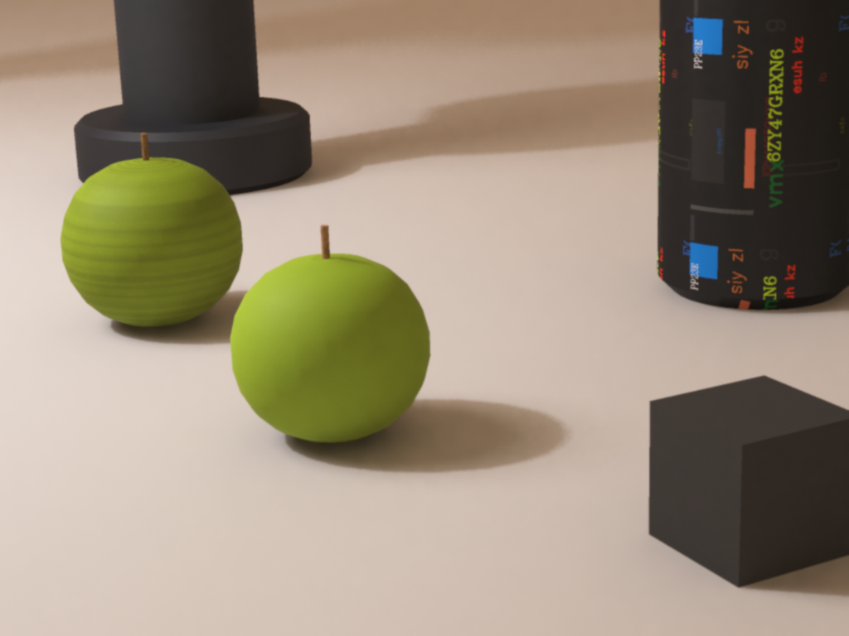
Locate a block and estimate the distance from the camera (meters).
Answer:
[749,479], 0.392 meters

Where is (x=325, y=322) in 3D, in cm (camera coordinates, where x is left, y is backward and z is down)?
(2.9, -47.3, 0.1)

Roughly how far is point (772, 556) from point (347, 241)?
381 mm

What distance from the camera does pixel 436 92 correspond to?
1168 millimetres

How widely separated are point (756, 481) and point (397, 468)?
4.90 inches

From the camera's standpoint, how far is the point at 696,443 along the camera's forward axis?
0.405 metres

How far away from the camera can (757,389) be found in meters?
0.425

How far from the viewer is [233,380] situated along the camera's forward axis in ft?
1.848

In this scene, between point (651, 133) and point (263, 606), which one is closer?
point (263, 606)

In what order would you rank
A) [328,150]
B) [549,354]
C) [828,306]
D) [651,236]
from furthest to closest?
[328,150], [651,236], [828,306], [549,354]

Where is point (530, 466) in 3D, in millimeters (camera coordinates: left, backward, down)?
(-31, -479, 44)

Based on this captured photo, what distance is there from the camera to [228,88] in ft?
2.839

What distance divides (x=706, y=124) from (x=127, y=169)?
8.52 inches

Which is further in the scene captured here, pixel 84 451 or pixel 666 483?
pixel 84 451

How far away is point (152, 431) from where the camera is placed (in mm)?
517

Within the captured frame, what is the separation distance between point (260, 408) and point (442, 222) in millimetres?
307

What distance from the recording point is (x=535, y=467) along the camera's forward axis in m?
0.478

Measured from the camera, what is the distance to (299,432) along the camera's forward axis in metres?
0.488
